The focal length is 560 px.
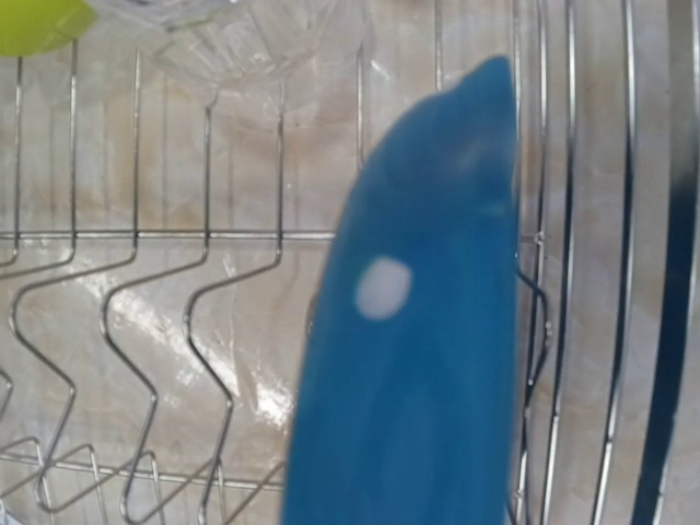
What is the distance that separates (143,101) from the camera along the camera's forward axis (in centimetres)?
23.9

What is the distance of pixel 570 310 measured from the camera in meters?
0.236

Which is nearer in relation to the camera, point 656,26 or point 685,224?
point 685,224

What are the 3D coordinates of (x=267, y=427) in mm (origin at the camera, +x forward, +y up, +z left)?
(254, -77, 36)

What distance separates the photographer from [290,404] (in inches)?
9.88

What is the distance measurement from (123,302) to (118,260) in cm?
2.0

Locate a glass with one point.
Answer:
(241, 39)

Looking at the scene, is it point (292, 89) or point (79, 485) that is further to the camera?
point (79, 485)

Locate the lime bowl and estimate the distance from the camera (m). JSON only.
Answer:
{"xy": [33, 22], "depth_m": 0.168}

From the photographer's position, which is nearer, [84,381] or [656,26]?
[656,26]

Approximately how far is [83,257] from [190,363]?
0.072 meters

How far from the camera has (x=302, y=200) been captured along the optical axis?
23.9 cm

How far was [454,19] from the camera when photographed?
0.737 ft

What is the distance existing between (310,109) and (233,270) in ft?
0.256

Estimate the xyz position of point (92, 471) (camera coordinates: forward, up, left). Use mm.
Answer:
(266, -109, 131)

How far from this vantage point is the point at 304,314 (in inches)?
9.65

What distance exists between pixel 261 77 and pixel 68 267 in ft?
0.475

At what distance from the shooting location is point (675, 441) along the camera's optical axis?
24.0cm

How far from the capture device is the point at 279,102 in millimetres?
234

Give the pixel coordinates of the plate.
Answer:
(427, 372)
